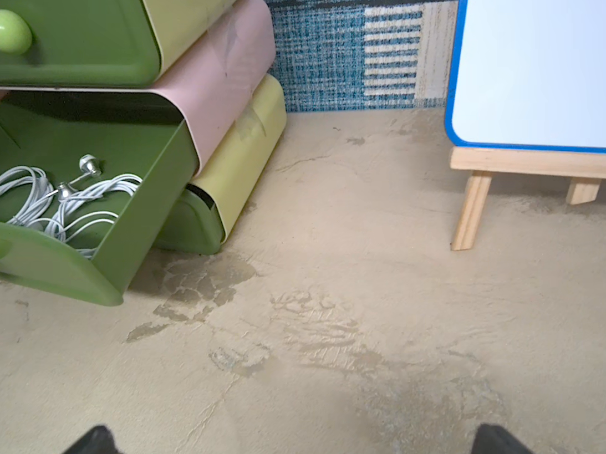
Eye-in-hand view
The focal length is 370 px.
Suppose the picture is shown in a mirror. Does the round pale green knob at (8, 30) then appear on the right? yes
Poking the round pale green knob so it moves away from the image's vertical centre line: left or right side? right
